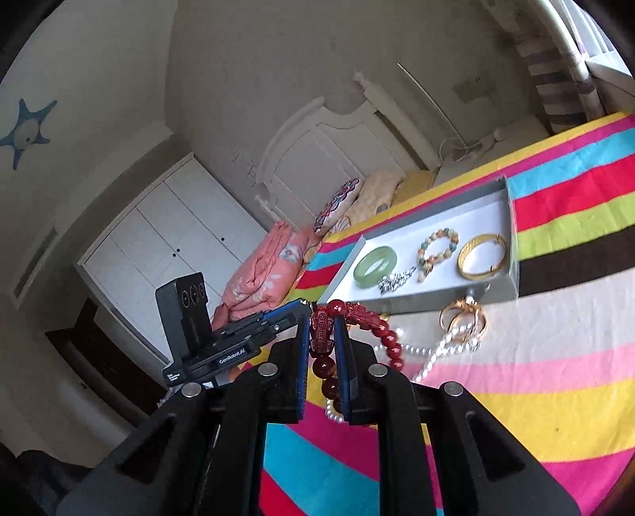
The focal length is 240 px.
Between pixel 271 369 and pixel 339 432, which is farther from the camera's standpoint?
pixel 339 432

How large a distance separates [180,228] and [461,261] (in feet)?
8.212

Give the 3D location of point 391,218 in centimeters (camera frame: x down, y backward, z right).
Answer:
(-9.6, -50.5, 15.5)

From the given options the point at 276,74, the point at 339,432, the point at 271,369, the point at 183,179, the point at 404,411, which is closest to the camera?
the point at 404,411

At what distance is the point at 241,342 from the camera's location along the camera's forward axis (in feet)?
0.658

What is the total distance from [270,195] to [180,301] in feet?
6.257

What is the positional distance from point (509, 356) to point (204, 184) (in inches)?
108.42

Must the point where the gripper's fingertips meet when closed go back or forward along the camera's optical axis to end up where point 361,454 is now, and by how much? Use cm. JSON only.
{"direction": "forward", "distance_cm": 3.1}

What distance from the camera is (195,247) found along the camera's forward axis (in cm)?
222.4

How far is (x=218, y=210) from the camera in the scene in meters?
2.385

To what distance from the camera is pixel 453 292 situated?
196 millimetres

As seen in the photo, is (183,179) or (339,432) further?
(183,179)

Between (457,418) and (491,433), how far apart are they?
0.013m

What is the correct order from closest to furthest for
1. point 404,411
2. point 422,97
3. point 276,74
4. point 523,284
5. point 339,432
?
point 404,411, point 523,284, point 339,432, point 422,97, point 276,74

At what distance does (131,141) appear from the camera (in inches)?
78.01

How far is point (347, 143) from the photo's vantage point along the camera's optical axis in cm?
120.4

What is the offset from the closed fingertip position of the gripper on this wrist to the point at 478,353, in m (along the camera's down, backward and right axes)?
(0.036, -0.027, 0.126)

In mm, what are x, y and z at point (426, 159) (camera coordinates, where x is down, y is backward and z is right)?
(-485, -998, 502)

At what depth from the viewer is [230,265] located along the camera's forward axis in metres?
2.380

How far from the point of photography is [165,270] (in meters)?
2.037

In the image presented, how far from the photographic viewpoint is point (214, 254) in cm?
231.2

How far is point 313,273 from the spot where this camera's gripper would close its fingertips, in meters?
0.506

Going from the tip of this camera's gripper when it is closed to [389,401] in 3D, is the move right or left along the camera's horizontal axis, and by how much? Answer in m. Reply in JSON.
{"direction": "right", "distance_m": 0.019}

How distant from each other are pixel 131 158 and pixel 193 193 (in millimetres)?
996

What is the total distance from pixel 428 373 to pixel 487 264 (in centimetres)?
12.5

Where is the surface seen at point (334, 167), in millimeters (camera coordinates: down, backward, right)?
(-567, -1386, 90)

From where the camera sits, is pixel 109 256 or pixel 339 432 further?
pixel 109 256
